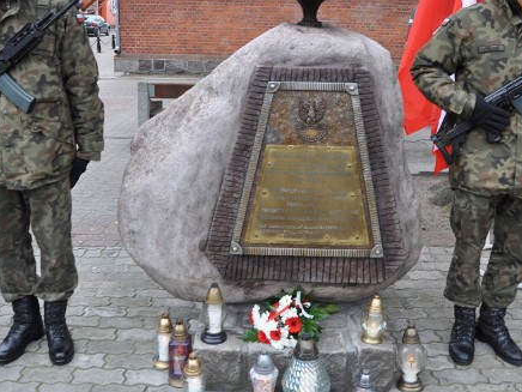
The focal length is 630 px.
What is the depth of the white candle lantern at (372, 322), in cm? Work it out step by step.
Opposite edges: (375, 295), (373, 344)
True size: about 23.2 cm
Size in pixels = sqrt((375 - 373)^2 + (344 - 295)^2) = 49 px
Distance = focal length * true size / size in pixels = 630 * 23.2 / 49 = 298.3 cm
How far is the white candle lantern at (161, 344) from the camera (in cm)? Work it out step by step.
Opposite edges: (166, 312), (160, 369)
True size: about 28.7 cm
Size in pixels = sqrt((166 - 160)^2 + (369 - 312)^2) = 57 px
Distance = focal length * true size / size in pixels = 630 * 28.7 / 57 = 317.2 cm
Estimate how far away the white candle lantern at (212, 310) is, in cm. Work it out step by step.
Opposite edges: (213, 283), (213, 345)
True size: about 29.2 cm
Size in pixels = 345 - 283 = 62 px
Distance = focal length * true size / size in pixels = 630 * 29.2 / 62 = 296.7 cm
